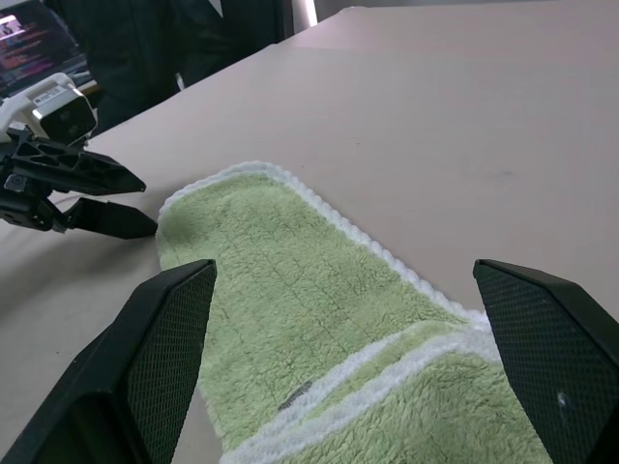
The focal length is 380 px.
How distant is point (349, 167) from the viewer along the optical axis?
0.972 feet

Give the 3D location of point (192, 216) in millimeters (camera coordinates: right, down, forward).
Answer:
(-85, -12, 295)

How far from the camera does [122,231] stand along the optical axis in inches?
11.81

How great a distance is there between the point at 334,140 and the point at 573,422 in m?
0.293

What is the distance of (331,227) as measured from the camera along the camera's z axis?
0.247m

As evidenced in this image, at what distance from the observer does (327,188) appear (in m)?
0.282

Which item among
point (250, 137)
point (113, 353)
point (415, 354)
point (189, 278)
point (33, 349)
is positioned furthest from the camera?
point (250, 137)

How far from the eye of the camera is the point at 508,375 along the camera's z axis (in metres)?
0.087

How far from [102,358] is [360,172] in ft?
0.808

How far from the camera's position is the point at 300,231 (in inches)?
9.91

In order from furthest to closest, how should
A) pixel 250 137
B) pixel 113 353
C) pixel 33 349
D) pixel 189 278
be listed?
pixel 250 137
pixel 33 349
pixel 189 278
pixel 113 353

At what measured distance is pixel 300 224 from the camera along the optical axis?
25.8 centimetres

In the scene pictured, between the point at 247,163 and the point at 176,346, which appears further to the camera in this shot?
the point at 247,163

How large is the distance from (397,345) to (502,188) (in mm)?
128

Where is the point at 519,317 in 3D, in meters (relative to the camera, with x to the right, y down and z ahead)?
(0.047, 0.019, 0.082)

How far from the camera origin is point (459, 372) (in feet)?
0.443

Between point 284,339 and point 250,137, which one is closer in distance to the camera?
point 284,339

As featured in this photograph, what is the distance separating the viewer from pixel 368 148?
0.311 m

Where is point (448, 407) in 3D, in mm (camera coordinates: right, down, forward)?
(49, 60, 129)

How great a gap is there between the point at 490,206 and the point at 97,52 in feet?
3.116

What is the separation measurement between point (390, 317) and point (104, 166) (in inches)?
8.24

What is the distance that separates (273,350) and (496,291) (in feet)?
0.388

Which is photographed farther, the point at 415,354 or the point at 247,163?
the point at 247,163
